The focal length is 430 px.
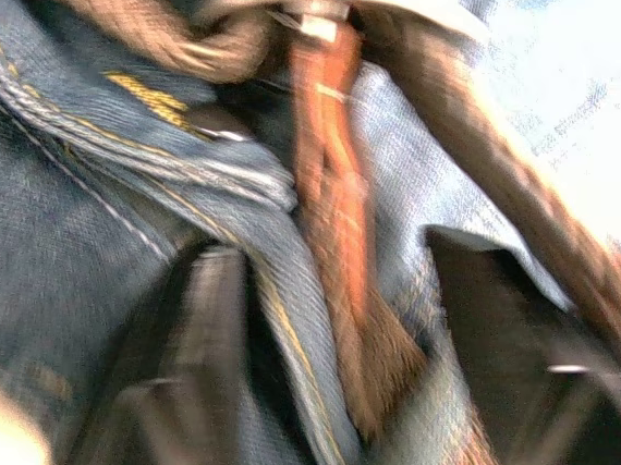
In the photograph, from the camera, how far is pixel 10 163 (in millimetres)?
81

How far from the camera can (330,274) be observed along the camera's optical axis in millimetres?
89

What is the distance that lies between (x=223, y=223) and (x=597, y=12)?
0.631 ft

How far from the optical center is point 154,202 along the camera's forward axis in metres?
0.089

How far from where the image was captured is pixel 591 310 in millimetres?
64

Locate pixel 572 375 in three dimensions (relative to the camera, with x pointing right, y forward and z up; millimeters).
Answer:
(36, 59, -19)

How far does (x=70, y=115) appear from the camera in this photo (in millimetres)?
81

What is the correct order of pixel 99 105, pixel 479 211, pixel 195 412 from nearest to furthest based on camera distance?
pixel 195 412, pixel 99 105, pixel 479 211

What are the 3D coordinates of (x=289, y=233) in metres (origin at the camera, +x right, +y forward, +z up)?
(-0.004, 0.087, 0.000)

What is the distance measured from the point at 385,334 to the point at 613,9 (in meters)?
0.189

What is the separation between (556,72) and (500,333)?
5.45 inches

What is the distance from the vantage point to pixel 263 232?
0.284 ft

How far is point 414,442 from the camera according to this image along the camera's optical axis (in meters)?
0.090

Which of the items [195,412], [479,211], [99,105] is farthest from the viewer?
[479,211]

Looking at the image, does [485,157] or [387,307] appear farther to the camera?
[387,307]

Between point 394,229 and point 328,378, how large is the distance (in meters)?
0.045

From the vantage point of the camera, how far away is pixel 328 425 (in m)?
0.087

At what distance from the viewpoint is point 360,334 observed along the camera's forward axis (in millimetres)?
92

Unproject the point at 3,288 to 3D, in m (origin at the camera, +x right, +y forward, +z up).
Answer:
(-0.057, 0.077, -0.010)

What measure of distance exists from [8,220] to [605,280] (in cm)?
10.4

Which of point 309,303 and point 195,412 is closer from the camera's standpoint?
point 195,412

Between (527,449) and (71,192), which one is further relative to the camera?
(71,192)

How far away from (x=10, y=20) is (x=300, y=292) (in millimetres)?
75
